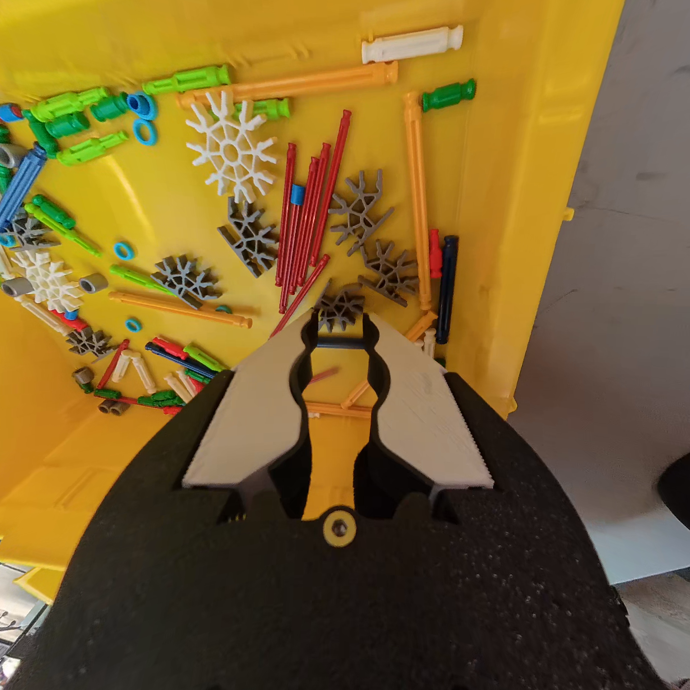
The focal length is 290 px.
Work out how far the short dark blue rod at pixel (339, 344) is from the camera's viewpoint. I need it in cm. 16.3
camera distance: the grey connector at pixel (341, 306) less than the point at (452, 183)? no
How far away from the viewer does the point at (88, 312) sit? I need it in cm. 18.2
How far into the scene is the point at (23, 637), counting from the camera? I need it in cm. 139.1
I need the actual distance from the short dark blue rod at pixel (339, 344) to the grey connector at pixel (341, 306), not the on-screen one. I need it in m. 0.022
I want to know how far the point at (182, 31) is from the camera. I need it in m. 0.088
